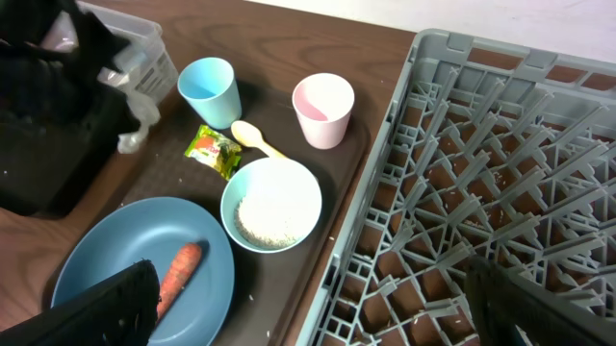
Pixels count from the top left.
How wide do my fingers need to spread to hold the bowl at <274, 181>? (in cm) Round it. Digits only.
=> 12
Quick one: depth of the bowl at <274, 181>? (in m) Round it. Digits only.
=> 0.41
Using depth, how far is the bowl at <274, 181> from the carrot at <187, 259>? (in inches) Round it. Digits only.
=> 6
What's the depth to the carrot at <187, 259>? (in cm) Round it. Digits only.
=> 37
